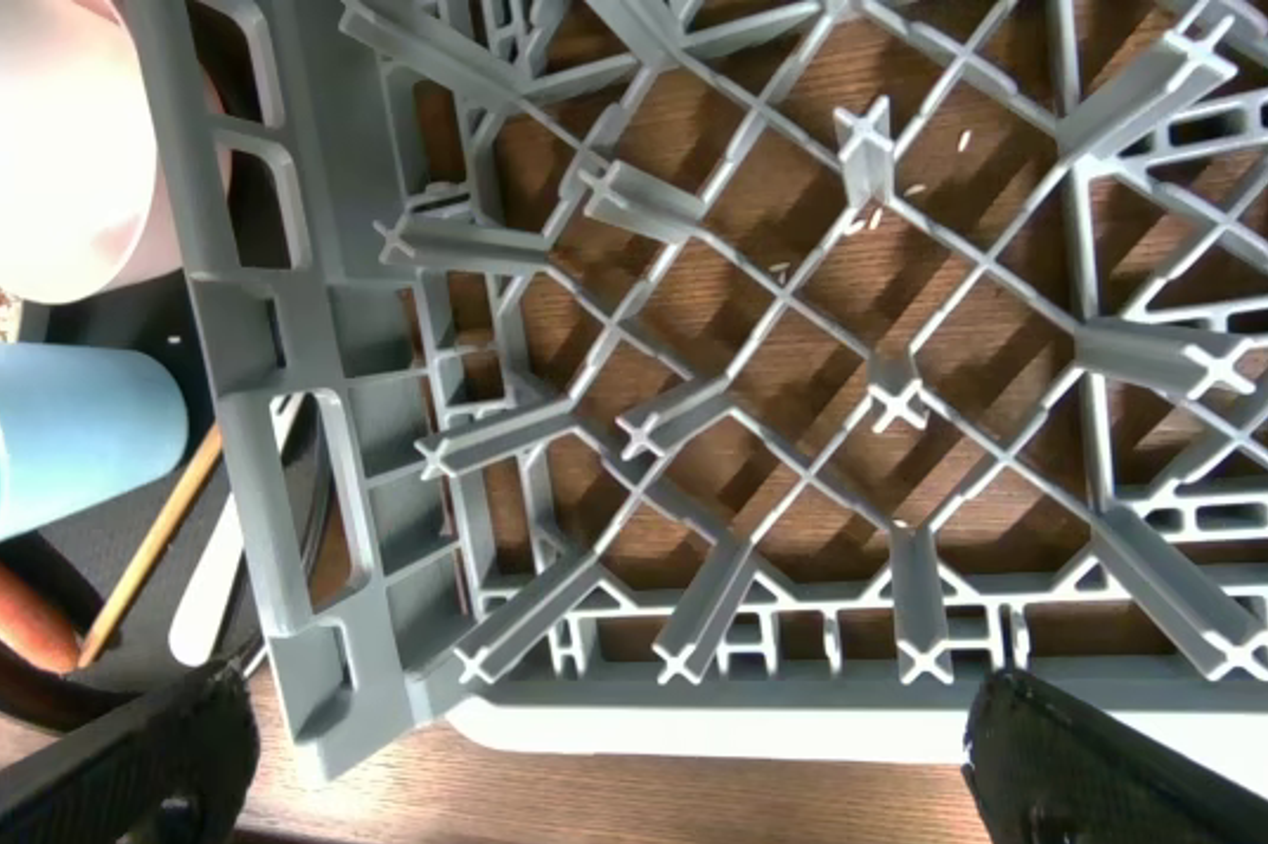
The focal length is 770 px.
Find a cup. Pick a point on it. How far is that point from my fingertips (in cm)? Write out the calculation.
Where the fingertips would meet: pixel (611, 706), depth ≈ 9.5 cm
Cup: pixel (17, 429), depth ≈ 25.6 cm
Forward = object depth − fingertip depth = 25.6 − 9.5 = 16.1 cm
Right of the fingertips ≈ -20.0 cm
Down from the fingertips ≈ -3.3 cm
Distance = √(forward² + right² + down²) = √(16.1² + (-20.0)² + (-3.3)²) = 25.9 cm
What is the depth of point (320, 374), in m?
0.223
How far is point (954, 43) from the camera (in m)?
0.196
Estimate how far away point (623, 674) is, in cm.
26.9
